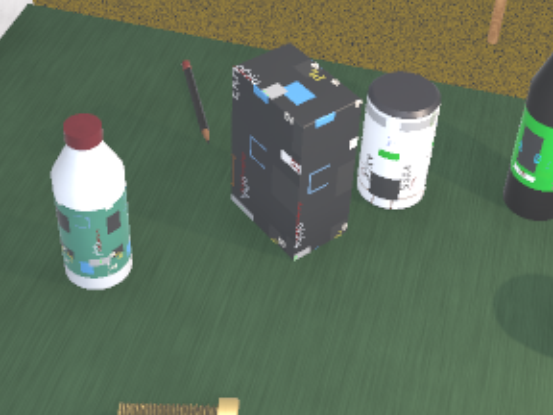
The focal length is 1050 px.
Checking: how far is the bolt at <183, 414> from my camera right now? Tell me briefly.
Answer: It's about 0.815 m away.
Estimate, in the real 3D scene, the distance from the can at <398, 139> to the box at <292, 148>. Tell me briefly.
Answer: The distance is about 0.118 m.
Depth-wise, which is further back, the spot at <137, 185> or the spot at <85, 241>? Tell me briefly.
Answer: The spot at <137, 185> is further away.
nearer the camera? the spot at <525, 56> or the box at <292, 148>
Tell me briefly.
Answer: The nearer one is the box at <292, 148>.
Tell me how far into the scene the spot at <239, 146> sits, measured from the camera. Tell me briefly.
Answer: Close to 0.944 m.
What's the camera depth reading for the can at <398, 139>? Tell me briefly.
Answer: About 0.935 m.
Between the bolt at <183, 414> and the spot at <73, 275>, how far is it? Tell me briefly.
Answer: About 0.176 m.
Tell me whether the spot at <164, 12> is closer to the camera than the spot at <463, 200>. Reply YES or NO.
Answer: NO
